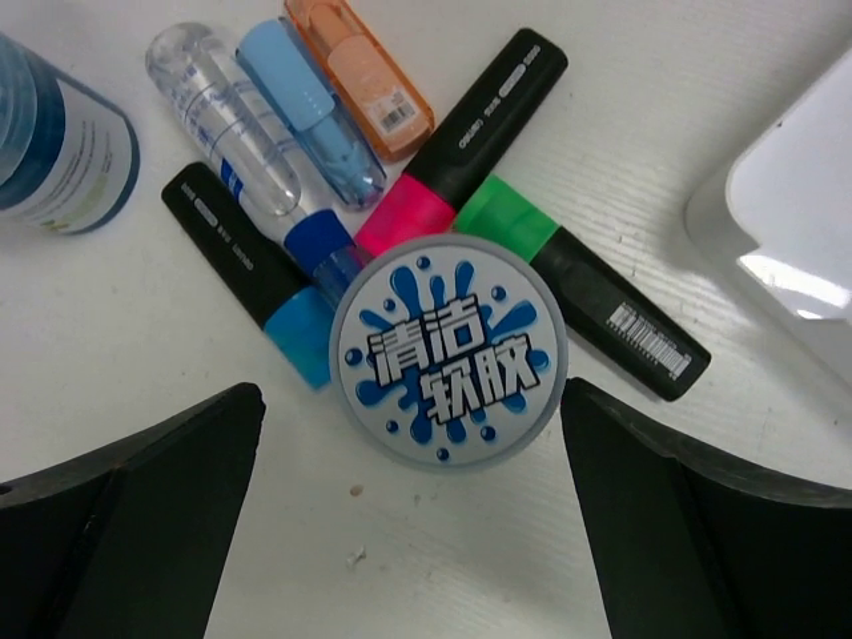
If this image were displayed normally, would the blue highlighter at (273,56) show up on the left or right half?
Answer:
left
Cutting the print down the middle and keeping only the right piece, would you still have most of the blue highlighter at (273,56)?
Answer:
no
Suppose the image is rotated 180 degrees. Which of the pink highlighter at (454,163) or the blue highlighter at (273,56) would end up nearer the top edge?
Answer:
the pink highlighter
